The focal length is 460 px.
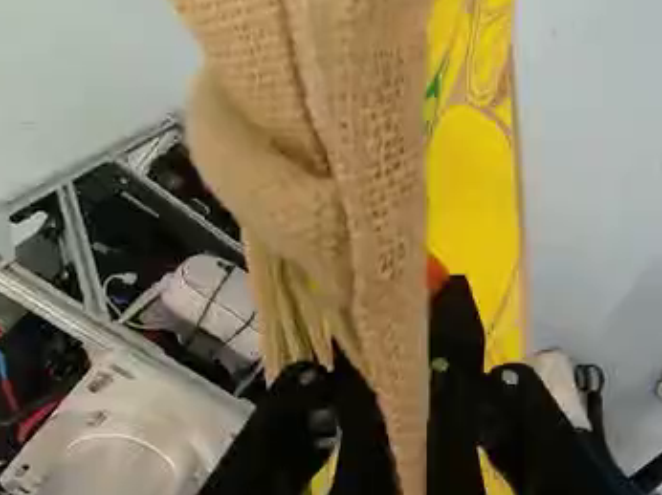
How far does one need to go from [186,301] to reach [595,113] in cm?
81.9

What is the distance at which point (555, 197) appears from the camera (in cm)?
93.6

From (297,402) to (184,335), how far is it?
533mm

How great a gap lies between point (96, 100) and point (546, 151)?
3.008ft

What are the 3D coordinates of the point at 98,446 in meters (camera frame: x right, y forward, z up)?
(-0.227, 0.529, -0.195)

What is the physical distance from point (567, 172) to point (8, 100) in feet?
3.70

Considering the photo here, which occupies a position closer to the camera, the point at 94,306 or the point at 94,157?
the point at 94,306

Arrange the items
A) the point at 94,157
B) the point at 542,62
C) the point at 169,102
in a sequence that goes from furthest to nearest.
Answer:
the point at 169,102
the point at 542,62
the point at 94,157

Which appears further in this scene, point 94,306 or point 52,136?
point 52,136

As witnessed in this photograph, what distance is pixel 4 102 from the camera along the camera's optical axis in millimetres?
949

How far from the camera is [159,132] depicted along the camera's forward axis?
31.53 inches

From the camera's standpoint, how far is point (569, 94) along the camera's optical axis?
32.49 inches

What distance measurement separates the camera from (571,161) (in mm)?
892

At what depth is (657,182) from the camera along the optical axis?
890 mm

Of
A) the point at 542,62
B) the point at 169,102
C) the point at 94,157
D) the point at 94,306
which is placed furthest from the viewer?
the point at 169,102

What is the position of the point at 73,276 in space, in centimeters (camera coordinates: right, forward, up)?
(-26.2, 52.9, -2.6)

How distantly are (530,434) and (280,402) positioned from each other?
0.06m

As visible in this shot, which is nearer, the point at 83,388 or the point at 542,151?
the point at 83,388

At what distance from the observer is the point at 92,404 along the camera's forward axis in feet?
1.72

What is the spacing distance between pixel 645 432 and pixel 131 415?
1.35 m

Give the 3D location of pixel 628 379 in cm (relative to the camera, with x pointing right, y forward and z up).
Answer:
(79.0, 115.7, -35.5)

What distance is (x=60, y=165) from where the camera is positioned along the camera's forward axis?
1000 millimetres

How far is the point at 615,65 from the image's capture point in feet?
2.58
